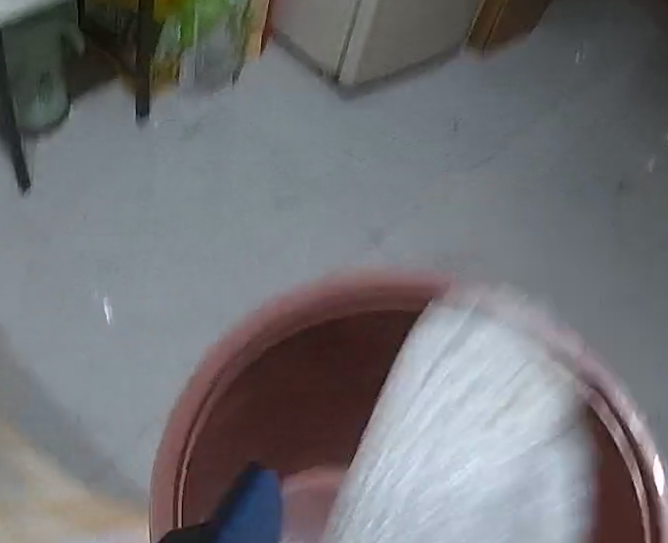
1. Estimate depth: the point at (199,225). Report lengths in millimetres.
~1184 mm.
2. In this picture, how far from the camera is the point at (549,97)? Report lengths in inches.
~65.7 in.
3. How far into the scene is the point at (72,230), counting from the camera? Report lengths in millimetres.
~1133 mm.
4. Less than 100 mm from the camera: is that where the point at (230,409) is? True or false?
False.
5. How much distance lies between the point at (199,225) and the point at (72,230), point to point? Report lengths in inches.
~10.4 in.
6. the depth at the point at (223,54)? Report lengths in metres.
~1.357 m.
